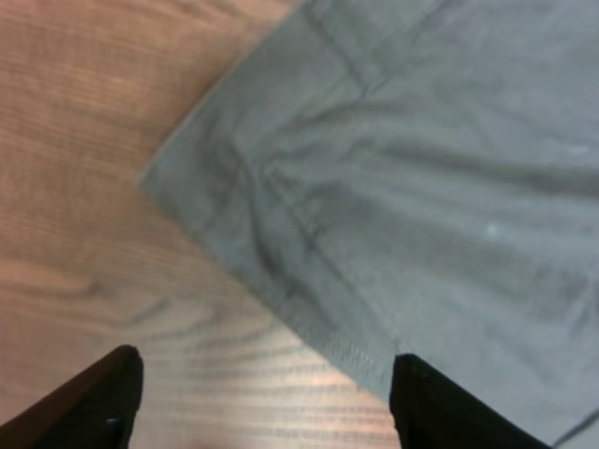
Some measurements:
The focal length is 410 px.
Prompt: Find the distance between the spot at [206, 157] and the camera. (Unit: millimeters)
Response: Approximately 204 mm.

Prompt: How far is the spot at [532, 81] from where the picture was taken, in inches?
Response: Approximately 8.1 in.

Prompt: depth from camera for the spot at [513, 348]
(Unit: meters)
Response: Approximately 0.237 m.

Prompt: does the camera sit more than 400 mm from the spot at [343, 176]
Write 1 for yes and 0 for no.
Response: 0

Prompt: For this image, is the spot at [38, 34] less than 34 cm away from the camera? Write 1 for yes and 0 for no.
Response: 1

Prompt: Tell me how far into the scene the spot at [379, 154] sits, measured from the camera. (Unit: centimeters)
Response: Approximately 20.9 cm.

